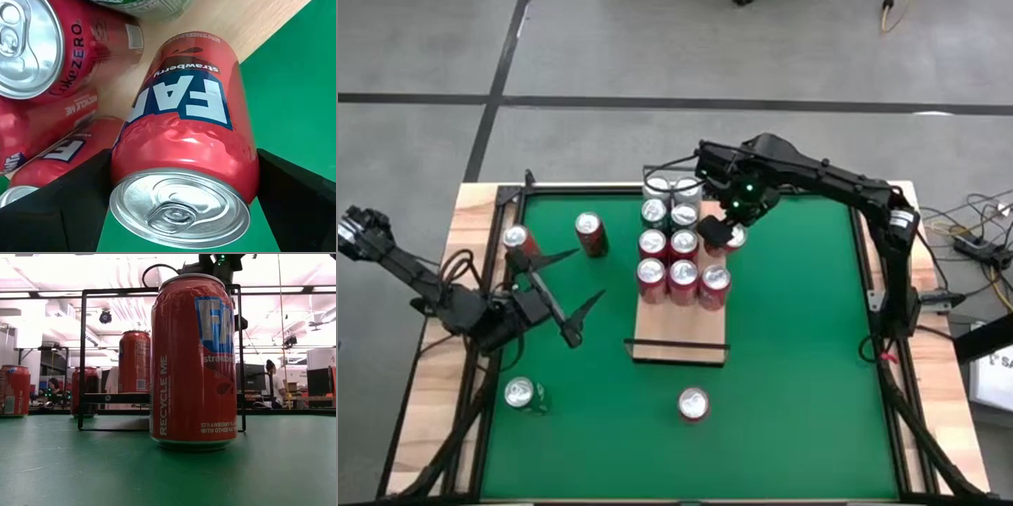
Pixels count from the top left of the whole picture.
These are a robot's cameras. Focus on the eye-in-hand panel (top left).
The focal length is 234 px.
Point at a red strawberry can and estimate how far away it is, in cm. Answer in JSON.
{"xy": [184, 137], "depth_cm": 8.4}
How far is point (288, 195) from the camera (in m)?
0.079
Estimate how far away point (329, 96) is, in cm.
24.4
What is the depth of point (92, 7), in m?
0.122
